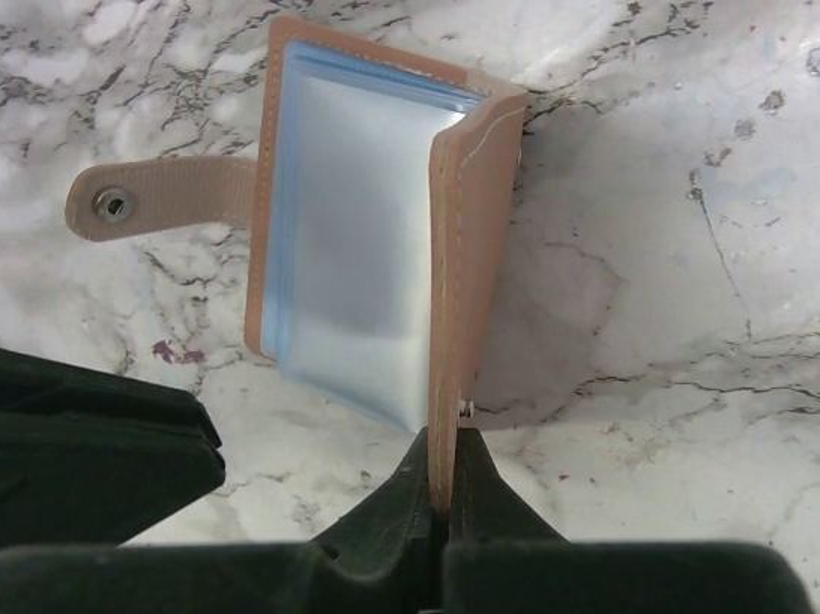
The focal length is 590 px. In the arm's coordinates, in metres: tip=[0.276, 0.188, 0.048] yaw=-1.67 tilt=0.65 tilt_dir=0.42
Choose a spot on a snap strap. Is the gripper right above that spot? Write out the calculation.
Snap strap: at (144, 195)
Where the gripper would land: (500, 394)
Offset right in the image ~ -0.085 m
Offset up in the image ~ 0.061 m
Image right, in the arm's axes = (cos(yaw), sin(yaw)) = (cos(-1.67), sin(-1.67)) = (-0.099, -0.995)
Image up, in the arm's axes = (-sin(yaw), cos(yaw)) = (0.995, -0.099)
Move = offset right * image right + offset up * image up = -0.085 * (-0.099, -0.995) + 0.061 * (0.995, -0.099) = (0.069, 0.079) m
Target = tip + move = (0.276, 0.188) + (0.069, 0.079) = (0.345, 0.267) m
Distance to move = sqrt(0.069**2 + 0.079**2) = 0.105 m
Lined up (within 0.02 m)? 0.105 >= 0.02, so no
